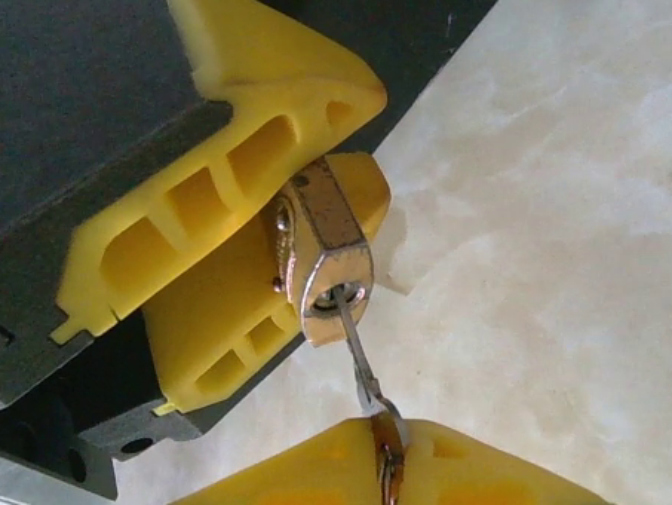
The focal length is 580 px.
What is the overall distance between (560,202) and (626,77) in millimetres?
28

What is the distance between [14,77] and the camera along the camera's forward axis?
8.2cm

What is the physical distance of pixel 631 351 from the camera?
0.337 feet

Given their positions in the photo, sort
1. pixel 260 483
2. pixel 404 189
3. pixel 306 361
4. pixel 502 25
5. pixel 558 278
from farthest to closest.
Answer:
pixel 306 361 → pixel 404 189 → pixel 502 25 → pixel 558 278 → pixel 260 483

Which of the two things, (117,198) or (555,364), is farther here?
(555,364)

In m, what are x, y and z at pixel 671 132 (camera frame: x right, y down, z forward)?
(0.062, -0.022, 0.101)

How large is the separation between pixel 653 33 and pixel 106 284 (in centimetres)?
10.8

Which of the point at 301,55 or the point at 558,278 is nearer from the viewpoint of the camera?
the point at 301,55

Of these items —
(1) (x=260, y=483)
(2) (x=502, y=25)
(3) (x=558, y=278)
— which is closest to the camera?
(1) (x=260, y=483)

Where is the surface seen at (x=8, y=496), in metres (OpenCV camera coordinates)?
(-0.055, 0.041, 0.103)

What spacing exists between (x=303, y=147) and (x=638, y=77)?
0.227 feet

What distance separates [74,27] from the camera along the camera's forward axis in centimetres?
8.7

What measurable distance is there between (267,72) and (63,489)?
83mm

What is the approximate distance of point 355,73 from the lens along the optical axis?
0.325 feet

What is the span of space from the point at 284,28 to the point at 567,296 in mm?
75

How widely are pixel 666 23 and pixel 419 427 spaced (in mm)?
89

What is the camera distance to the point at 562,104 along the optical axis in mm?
123

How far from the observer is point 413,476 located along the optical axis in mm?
73

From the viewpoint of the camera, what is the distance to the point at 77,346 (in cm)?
8.5

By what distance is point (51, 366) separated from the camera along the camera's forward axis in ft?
0.276

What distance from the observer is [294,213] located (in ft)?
0.310

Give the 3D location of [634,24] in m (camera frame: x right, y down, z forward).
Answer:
(0.060, -0.046, 0.111)

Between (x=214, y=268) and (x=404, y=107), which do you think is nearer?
(x=214, y=268)
